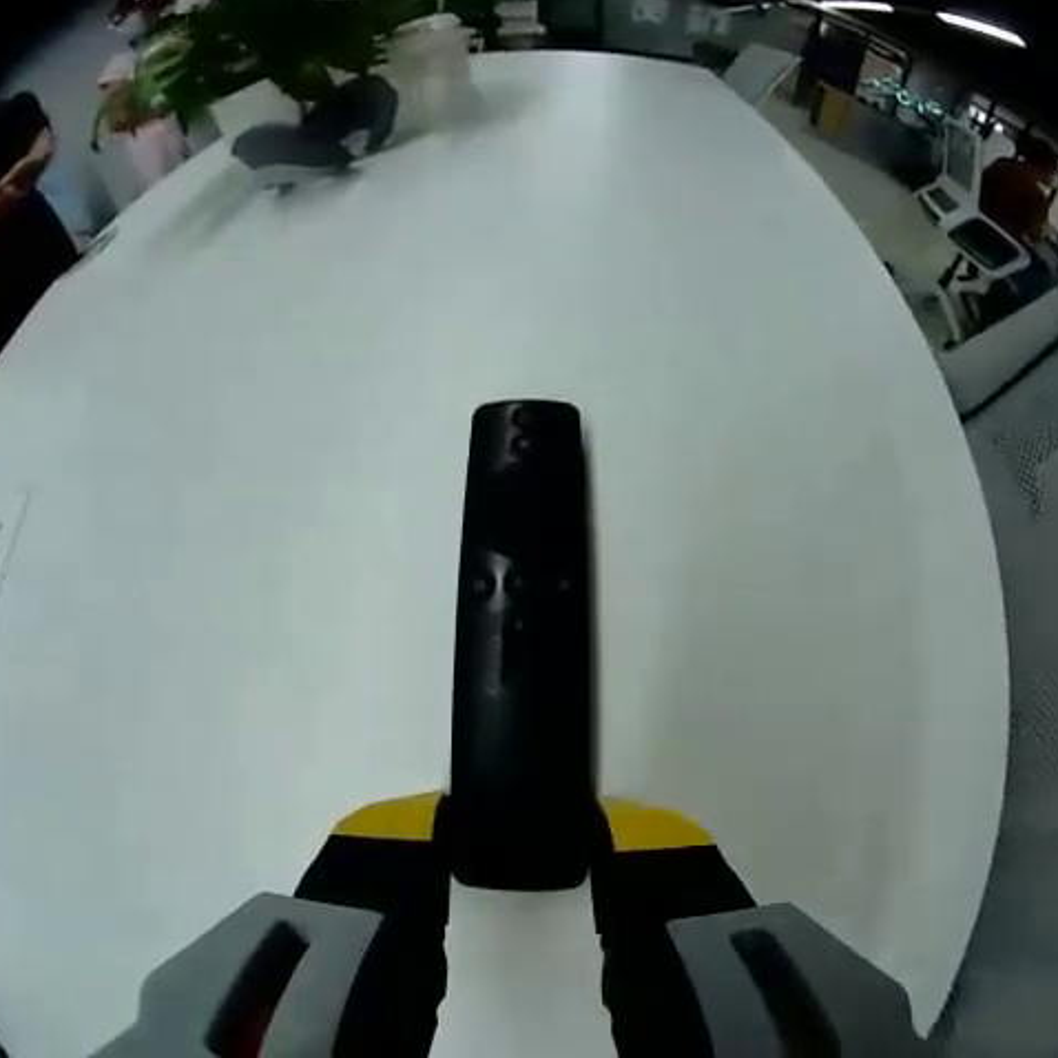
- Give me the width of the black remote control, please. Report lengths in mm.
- 37 mm
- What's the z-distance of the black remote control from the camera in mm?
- 106 mm
